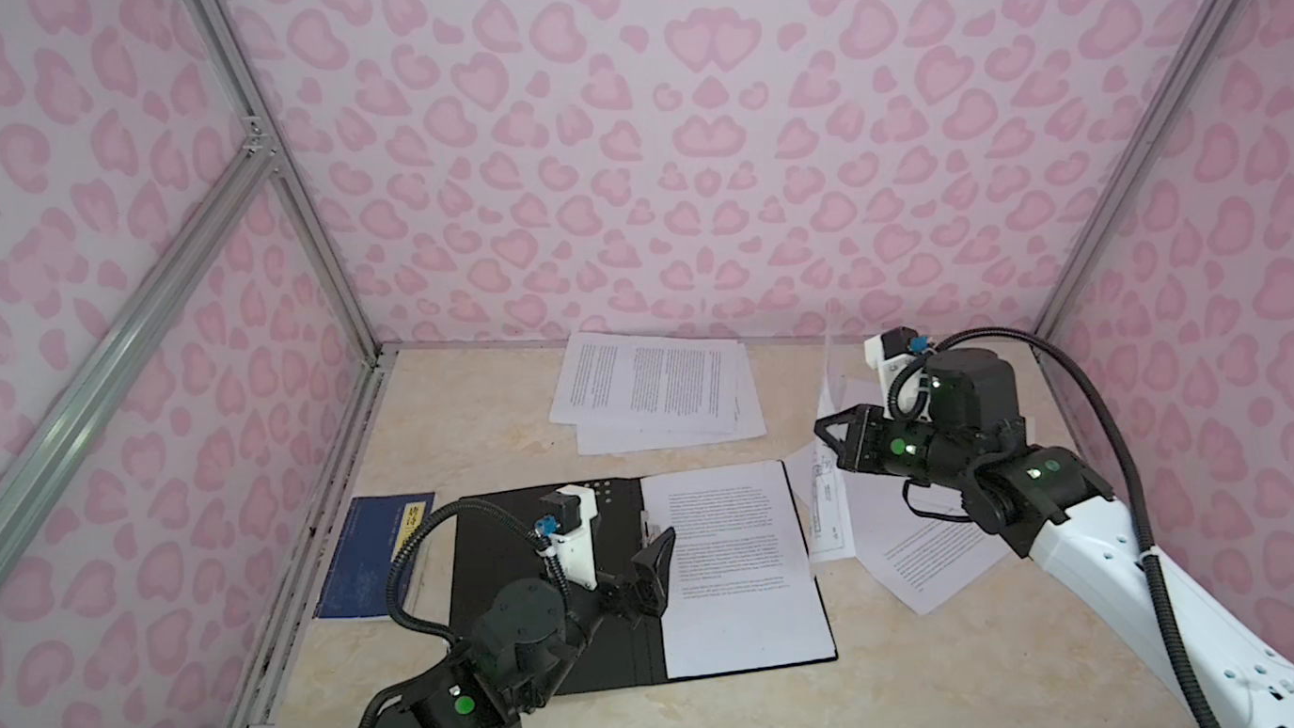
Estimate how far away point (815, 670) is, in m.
0.870
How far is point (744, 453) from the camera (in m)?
1.086
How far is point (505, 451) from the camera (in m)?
1.095
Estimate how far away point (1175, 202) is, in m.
0.947
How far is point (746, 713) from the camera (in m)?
0.843
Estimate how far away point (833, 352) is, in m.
1.226
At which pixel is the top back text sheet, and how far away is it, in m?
(602, 381), 1.180 m
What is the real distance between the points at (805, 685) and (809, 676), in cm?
1.1
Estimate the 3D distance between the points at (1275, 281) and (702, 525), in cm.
74.4
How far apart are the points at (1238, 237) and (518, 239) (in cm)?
96.1
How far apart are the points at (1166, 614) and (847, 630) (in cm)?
48.9
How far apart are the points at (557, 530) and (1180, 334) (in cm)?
88.3
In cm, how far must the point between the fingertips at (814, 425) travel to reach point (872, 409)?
11.2
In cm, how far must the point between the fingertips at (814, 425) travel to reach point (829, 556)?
14.1
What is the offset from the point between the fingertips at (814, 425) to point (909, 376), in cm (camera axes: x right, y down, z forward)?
6.5, -5.0, -11.7
